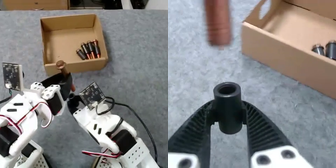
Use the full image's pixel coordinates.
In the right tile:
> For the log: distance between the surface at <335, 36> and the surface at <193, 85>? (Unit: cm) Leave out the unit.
27.6
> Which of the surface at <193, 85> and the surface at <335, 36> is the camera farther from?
surface at <335, 36>
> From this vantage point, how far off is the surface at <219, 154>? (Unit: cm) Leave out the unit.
20.0
